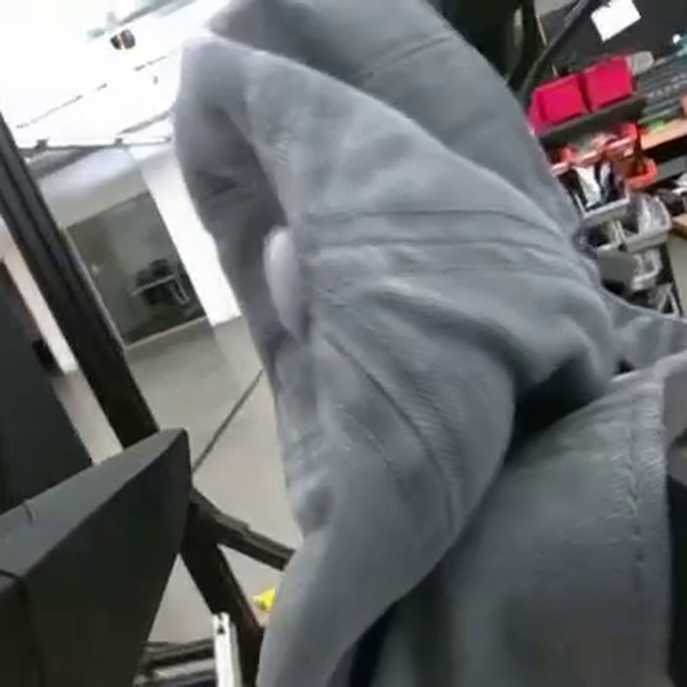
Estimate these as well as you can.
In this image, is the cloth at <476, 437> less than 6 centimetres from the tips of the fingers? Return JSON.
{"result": true}

